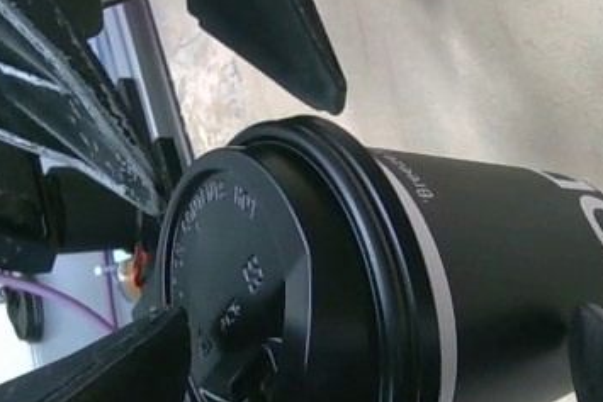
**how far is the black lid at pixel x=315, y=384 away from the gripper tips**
Around 4 centimeters to the black lid at pixel x=315, y=384.

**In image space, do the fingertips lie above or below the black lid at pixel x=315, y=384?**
In the picture, the fingertips are above the black lid at pixel x=315, y=384.

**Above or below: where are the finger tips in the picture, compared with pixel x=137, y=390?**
In the picture, the finger tips are above pixel x=137, y=390.

